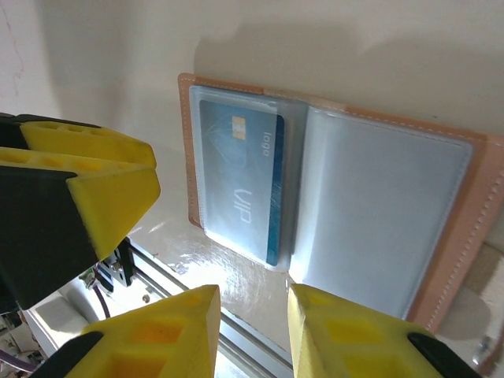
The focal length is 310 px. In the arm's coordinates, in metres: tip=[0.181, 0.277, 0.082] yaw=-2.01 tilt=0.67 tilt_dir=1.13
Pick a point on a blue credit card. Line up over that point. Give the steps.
Blue credit card: at (242, 138)
Spot straight below the gripper: (340, 217)
Gap right in the picture ≈ -0.052 m
Gap up in the picture ≈ 0.028 m
Picture right, in the arm's axes = (cos(yaw), sin(yaw)) = (cos(-2.01), sin(-2.01)) = (-0.425, -0.905)
Picture up, in the arm's axes = (-sin(yaw), cos(yaw)) = (0.905, -0.425)
Move = gap right · picture right + gap up · picture up = -0.052 · (-0.425, -0.905) + 0.028 · (0.905, -0.425) = (0.047, 0.035) m
New position = tip + move = (0.181, 0.277) + (0.047, 0.035) = (0.228, 0.312) m
Length of the move = √(0.047² + 0.035²) = 0.059 m
Lined up to begin with (within 0.02 m)? 0.059 ≥ 0.02, so no
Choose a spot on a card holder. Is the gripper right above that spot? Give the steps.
Card holder: at (398, 200)
Spot straight below the gripper: (340, 217)
Gap right in the picture ≈ 0.021 m
Gap up in the picture ≈ 0.015 m
Picture right, in the arm's axes = (cos(yaw), sin(yaw)) = (cos(-2.01), sin(-2.01)) = (-0.425, -0.905)
Picture up, in the arm's axes = (-sin(yaw), cos(yaw)) = (0.905, -0.425)
Move = gap right · picture right + gap up · picture up = 0.021 · (-0.425, -0.905) + 0.015 · (0.905, -0.425) = (0.005, -0.025) m
New position = tip + move = (0.181, 0.277) + (0.005, -0.025) = (0.186, 0.252) m
Length of the move = √(0.005² + (-0.025)²) = 0.025 m
Lined up (within 0.02 m)? 0.025 ≥ 0.02, so no
